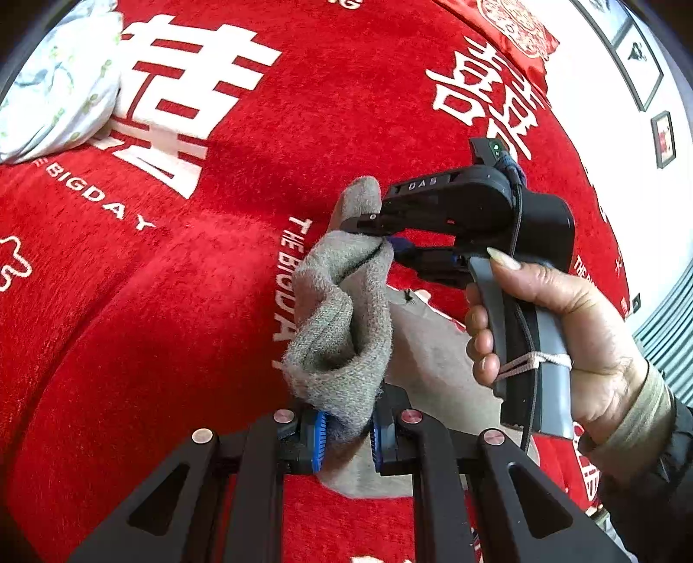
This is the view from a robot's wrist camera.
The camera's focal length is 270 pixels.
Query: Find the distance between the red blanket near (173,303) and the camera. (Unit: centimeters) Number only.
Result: 18.2
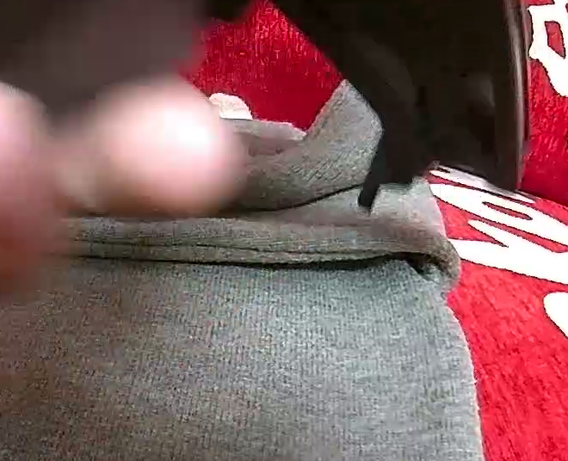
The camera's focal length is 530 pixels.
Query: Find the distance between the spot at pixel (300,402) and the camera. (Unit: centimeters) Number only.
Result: 13.5
